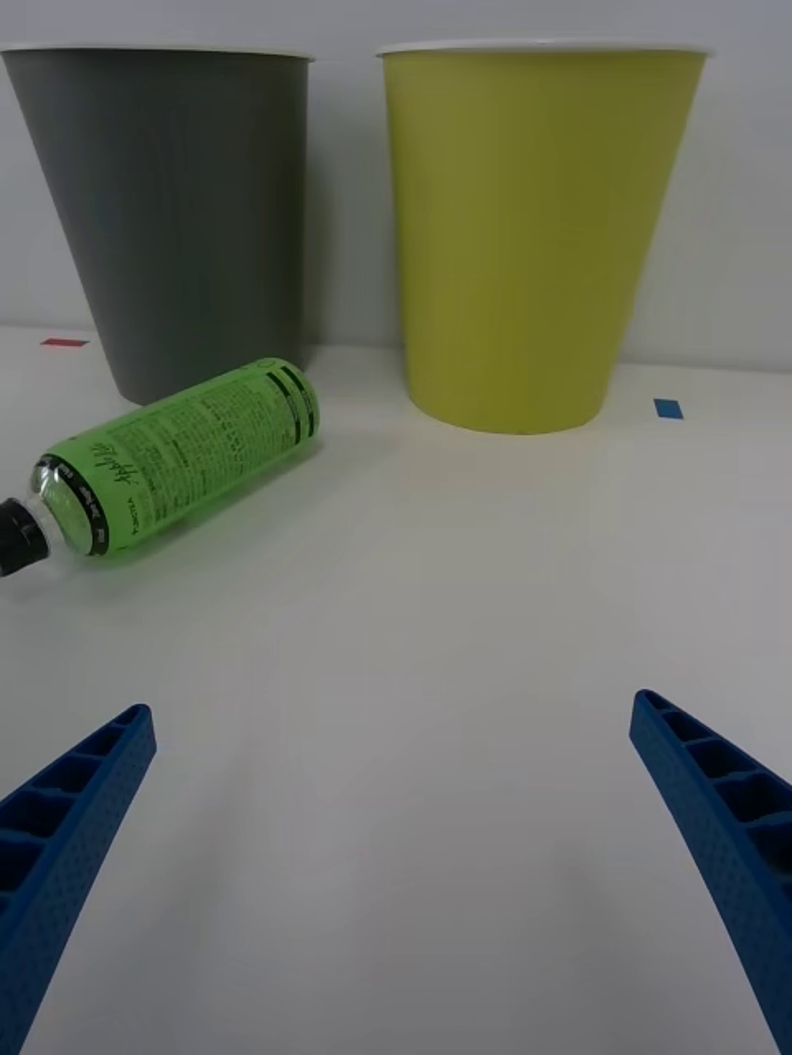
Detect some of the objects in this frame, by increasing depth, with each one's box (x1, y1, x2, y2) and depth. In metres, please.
green plastic bottle: [0, 358, 318, 575]; 0.304 m
yellow bin: [381, 41, 708, 434]; 0.362 m
dark gray bin: [3, 48, 310, 404]; 0.399 m

